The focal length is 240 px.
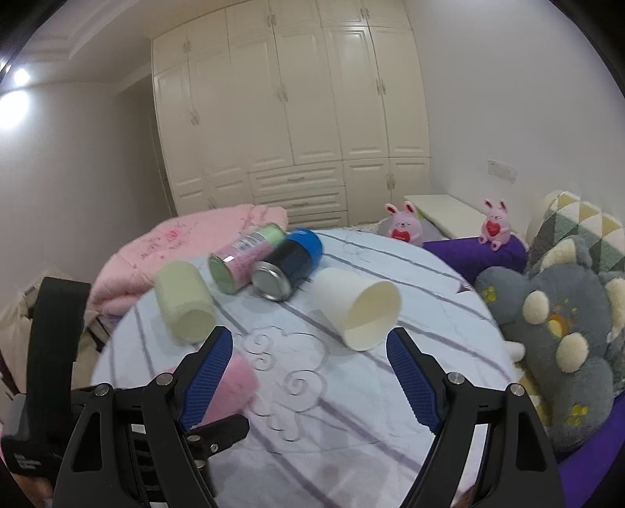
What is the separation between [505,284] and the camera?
52.5 cm

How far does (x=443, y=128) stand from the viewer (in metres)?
1.407

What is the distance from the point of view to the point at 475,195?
48.48 inches

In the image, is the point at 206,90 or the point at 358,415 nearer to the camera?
the point at 358,415

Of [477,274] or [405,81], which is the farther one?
[405,81]

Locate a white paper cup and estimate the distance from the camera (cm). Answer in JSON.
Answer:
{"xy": [359, 309], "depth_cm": 21.2}

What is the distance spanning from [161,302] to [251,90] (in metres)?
1.978

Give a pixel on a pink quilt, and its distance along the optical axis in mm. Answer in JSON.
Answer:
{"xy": [188, 242], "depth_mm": 1060}

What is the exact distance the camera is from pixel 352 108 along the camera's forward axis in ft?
5.278

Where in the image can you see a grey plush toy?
[563, 332]

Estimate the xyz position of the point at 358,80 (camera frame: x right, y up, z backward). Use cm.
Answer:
(39.8, 150.3, -147.7)

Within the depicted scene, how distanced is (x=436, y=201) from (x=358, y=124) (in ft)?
2.892

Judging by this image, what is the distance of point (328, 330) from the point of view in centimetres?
26.1

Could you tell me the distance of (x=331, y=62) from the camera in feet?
4.600

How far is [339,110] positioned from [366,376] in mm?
1977

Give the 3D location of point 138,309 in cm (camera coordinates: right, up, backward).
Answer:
(-29.7, -7.3, -34.1)

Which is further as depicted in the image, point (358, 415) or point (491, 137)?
point (491, 137)

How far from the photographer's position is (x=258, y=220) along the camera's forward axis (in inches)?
53.93

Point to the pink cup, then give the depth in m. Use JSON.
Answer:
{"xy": [234, 387], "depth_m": 0.164}

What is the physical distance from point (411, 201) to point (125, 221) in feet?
9.925

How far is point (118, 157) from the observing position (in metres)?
2.017
